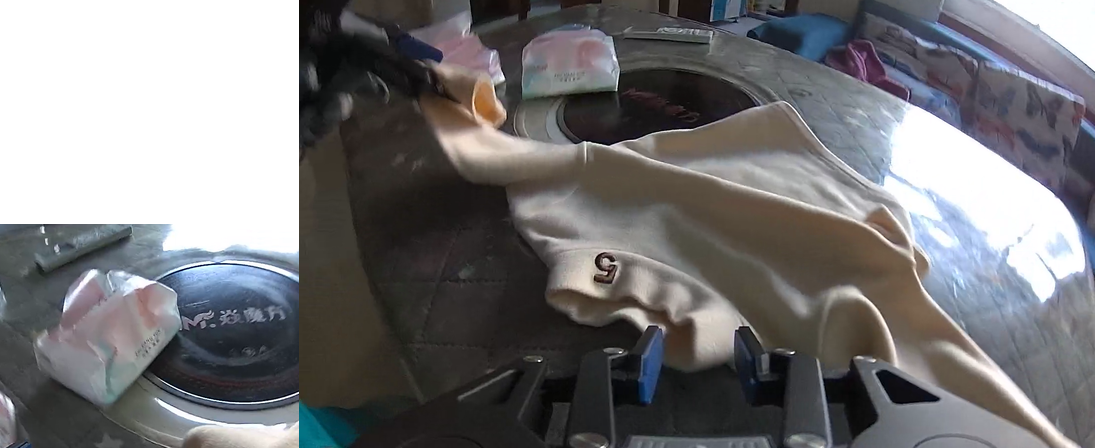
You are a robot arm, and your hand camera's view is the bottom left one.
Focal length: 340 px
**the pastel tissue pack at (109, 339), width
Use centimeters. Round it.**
9 centimeters

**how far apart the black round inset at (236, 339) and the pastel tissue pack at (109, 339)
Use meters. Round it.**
0.14 meters

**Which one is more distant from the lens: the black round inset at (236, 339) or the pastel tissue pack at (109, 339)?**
the black round inset

